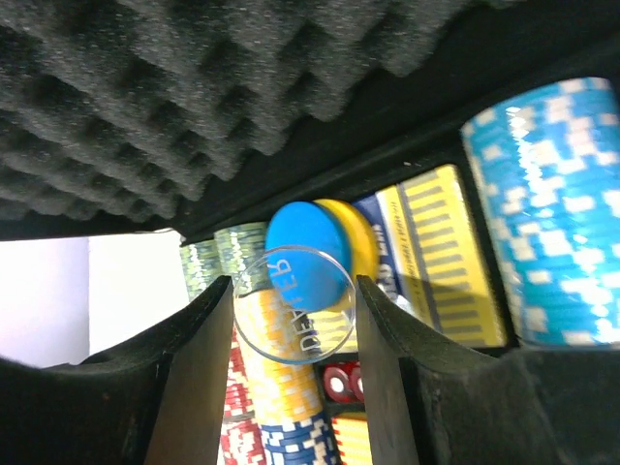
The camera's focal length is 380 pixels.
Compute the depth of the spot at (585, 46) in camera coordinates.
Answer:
Estimated at 9.6 cm.
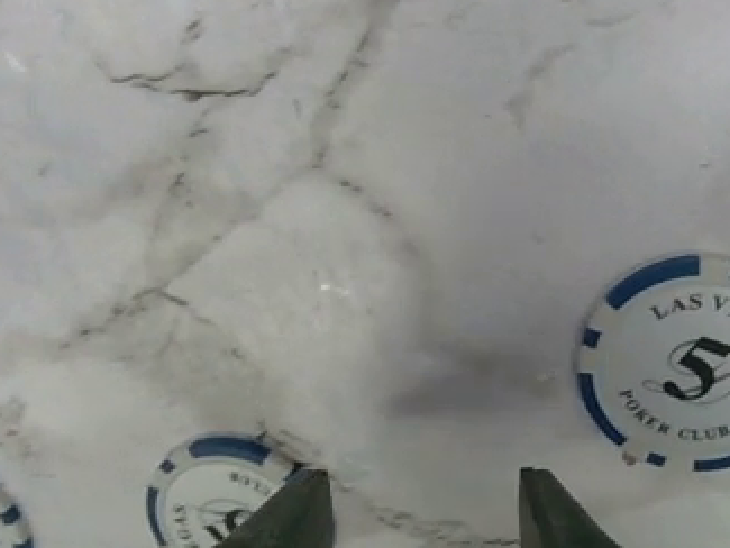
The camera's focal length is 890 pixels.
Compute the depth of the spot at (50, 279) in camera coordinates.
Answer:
Estimated at 17.6 cm.
